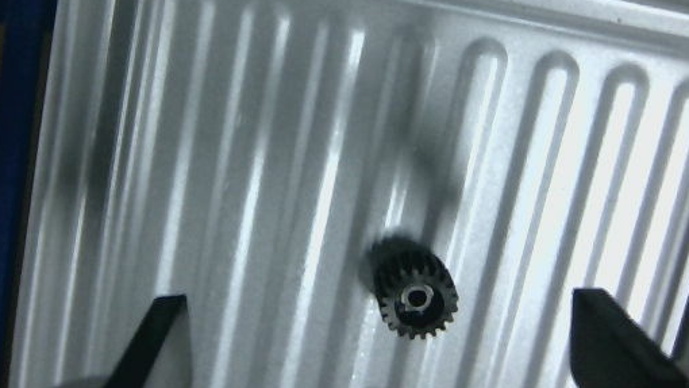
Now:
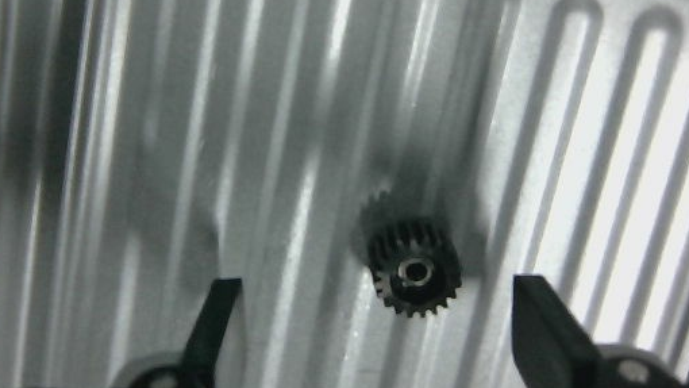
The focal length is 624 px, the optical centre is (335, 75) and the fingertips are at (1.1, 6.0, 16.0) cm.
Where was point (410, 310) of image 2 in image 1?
[412, 333]
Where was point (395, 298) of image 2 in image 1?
[399, 322]
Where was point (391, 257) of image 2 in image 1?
[395, 285]
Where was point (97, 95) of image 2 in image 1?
[135, 142]
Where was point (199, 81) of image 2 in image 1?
[225, 129]
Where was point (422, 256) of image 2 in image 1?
[422, 284]
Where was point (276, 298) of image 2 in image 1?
[291, 322]
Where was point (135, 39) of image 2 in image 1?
[170, 93]
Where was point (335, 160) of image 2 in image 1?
[345, 198]
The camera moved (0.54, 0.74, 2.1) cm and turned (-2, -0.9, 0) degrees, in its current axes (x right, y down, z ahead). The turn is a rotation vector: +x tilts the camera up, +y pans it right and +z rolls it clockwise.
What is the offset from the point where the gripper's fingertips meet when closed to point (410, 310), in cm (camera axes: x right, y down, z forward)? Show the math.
Same point in image 1: (412, 333)
Lens distortion: small
With the camera's turn undone = (412, 333) rotated by (2, 0.9, 0) degrees = (421, 308)
Parallax in x = 421 - 410 = 11 px
Pixels from centre = 421 - 335 = 86 px
Depth = (focal length * move right - pixels from centre * move ahead) / parallax = (624 * 0.54 - 86 * 2.1) / 11 = (336.96 - 180.6) / 11 = 156.36 / 11 = 14.2 cm
Right of the camera = (x - centre x) * depth / focal length = (410 - 335) * 14.2 / 624 = 1.7 cm
Down from the camera = (y - centre y) * depth / focal length = (310 - 75) * 14.2 / 624 = 5.3 cm
From the fingertips = (right, down, depth) - fingertips = (1.7, 5.3, 14.2) - (1.1, 6.0, 16.0) = (0.6, -0.7, -1.8) cm
Is that point where the fingertips would close? yes
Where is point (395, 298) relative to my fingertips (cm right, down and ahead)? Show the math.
Same point in image 1: (399, 322)
Lens distortion: small
With the camera's turn undone = (399, 322) rotated by (2, 0.9, 0) degrees = (408, 298)
Parallax in x = 408 - 395 = 13 px
Pixels from centre = 408 - 335 = 73 px
Depth = (focal length * move right - pixels from centre * move ahead) / parallax = (624 * 0.54 - 73 * 2.1) / 13 = (336.96 - 153.3) / 13 = 183.66 / 13 = 14.1 cm
Right of the camera = (x - centre x) * depth / focal length = (395 - 335) * 14.1 / 624 = 1.4 cm
Down from the camera = (y - centre y) * depth / focal length = (298 - 75) * 14.1 / 624 = 5.0 cm
From the fingertips = (right, down, depth) - fingertips = (1.4, 5.0, 14.1) - (1.1, 6.0, 16.0) = (0.3, -1.0, -1.9) cm
Is that point where the fingertips would close? maybe
